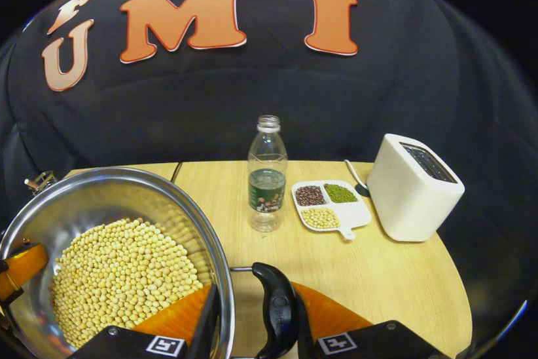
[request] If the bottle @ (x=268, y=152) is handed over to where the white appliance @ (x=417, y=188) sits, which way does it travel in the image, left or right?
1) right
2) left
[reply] 1) right
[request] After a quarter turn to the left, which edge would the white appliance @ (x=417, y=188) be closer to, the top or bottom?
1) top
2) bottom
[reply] 1) top
